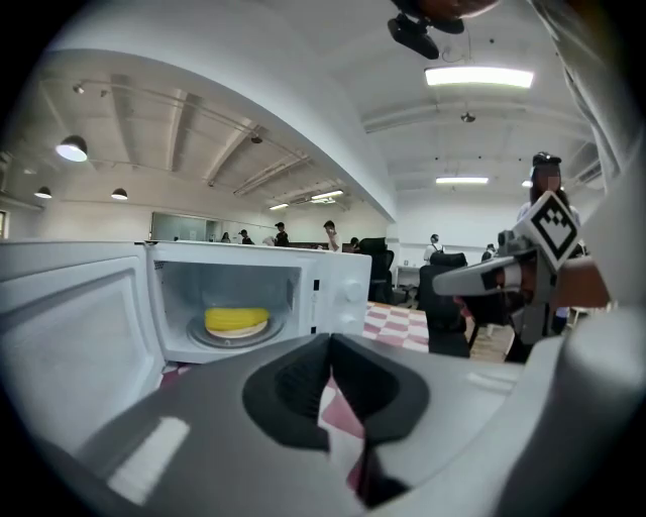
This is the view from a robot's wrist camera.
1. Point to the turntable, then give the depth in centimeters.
x=201, y=332, 27 cm
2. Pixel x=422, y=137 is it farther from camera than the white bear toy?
Not in view
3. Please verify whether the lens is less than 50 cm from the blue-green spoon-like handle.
Can't see any blue-green spoon-like handle
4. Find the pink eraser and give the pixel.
Pink eraser not found
